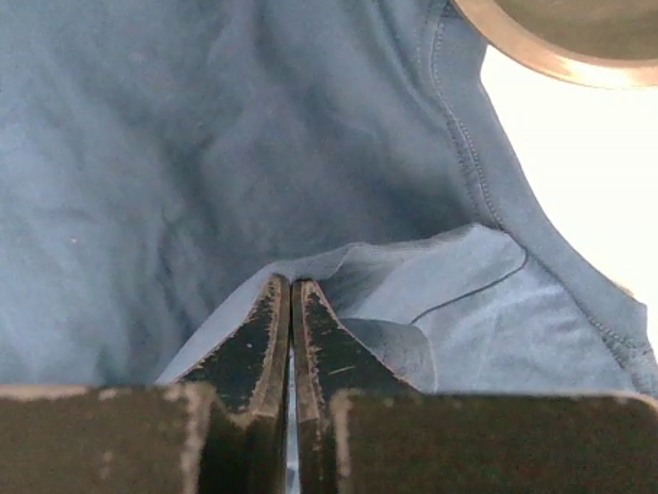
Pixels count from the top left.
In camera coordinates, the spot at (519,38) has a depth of 6.6 inches.
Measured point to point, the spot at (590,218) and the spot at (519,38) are 3.8 inches apart.
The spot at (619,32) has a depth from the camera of 8.0 inches.
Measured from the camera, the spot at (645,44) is 7.7 inches away.
